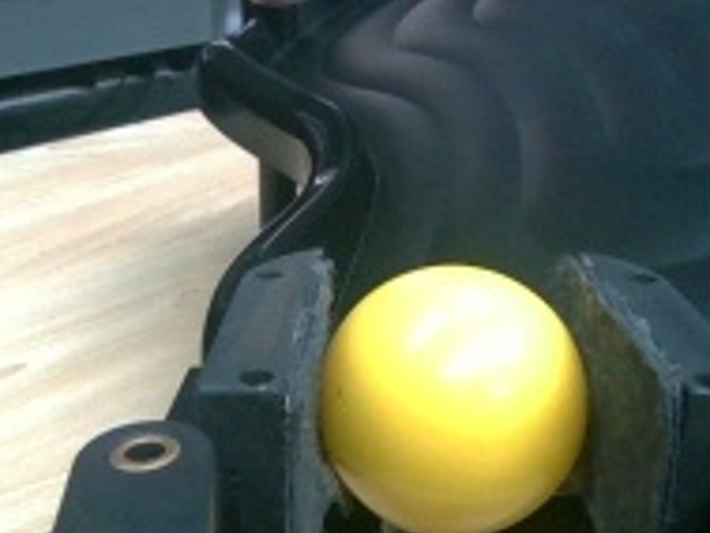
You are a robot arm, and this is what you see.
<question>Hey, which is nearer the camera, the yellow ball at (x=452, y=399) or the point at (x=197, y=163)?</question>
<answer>the yellow ball at (x=452, y=399)</answer>
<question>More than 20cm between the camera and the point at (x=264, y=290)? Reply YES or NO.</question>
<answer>NO</answer>
